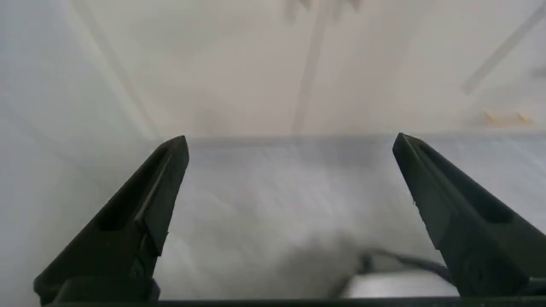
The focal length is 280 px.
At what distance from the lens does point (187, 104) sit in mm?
693

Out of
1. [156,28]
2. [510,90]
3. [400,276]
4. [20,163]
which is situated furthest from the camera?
[510,90]

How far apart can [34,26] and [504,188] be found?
1.354 meters

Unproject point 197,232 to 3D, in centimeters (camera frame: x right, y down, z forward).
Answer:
(-22.7, 23.5, 84.6)

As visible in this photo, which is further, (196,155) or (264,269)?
(196,155)

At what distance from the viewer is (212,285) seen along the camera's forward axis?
0.780 metres

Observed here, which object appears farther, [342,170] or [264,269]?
[342,170]

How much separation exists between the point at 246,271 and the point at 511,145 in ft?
3.649

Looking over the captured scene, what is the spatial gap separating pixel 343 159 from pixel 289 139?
234 millimetres

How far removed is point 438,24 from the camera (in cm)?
53.8

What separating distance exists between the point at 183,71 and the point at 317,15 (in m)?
0.294

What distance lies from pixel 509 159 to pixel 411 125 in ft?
1.753

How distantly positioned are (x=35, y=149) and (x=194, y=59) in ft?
1.020

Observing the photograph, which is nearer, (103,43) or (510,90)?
(103,43)

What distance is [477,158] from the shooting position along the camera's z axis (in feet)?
3.429

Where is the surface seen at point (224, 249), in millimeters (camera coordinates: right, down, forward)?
(-141, 280, 827)

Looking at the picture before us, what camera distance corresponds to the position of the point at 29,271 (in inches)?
15.98

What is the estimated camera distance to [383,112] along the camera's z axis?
30.75 inches

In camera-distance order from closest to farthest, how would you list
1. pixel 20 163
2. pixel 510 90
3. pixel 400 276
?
pixel 20 163, pixel 400 276, pixel 510 90

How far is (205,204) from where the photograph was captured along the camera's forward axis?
88.6 centimetres

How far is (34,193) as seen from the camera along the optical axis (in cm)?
41.4

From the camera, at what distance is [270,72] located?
0.617 meters

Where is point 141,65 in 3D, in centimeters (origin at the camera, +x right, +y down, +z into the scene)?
(-27.0, -18.4, 57.6)
